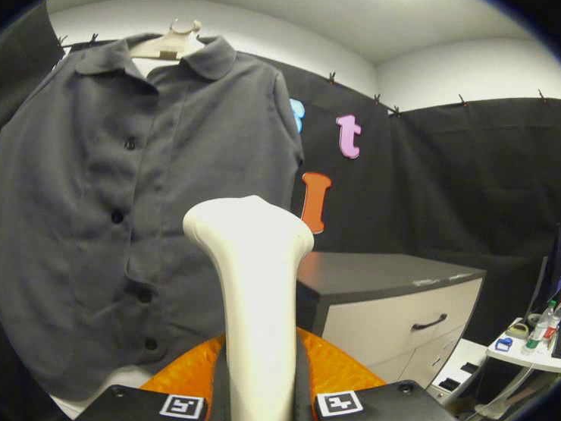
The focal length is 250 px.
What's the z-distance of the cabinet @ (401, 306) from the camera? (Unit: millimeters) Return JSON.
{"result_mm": 317}
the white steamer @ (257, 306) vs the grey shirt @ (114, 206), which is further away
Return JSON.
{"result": "grey shirt"}
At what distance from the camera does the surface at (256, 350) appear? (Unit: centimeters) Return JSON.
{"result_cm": 9}
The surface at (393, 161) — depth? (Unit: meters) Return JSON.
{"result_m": 1.50}
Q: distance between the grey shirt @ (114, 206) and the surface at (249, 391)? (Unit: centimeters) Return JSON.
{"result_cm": 25}
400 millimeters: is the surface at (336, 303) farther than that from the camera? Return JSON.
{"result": false}
